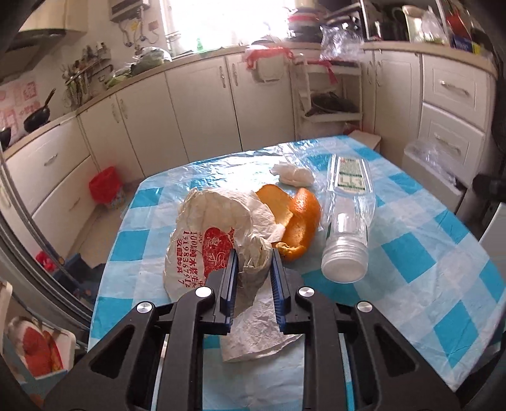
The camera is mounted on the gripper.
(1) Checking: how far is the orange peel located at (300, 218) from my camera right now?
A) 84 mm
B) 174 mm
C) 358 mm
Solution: B) 174 mm
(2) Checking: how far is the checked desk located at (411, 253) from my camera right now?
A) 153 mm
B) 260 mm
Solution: A) 153 mm
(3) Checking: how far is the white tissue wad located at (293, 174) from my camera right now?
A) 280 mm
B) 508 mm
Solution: A) 280 mm
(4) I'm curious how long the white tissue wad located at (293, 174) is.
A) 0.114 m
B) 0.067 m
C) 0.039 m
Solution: B) 0.067 m
